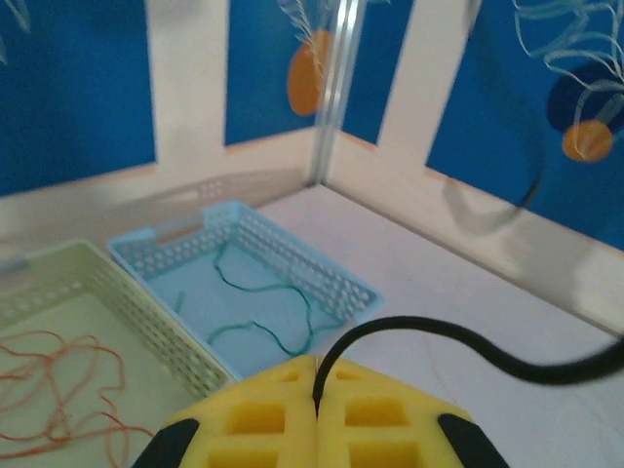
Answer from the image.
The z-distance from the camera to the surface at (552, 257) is 65.0 centimeters.
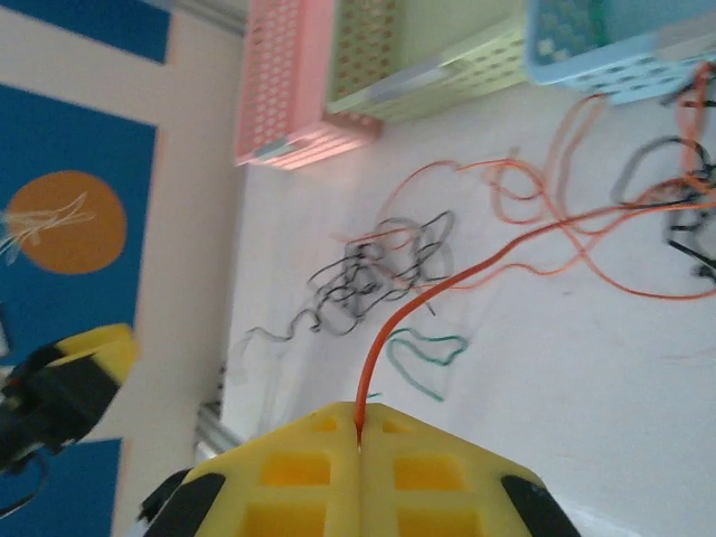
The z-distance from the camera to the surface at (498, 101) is 35.3 centimeters.
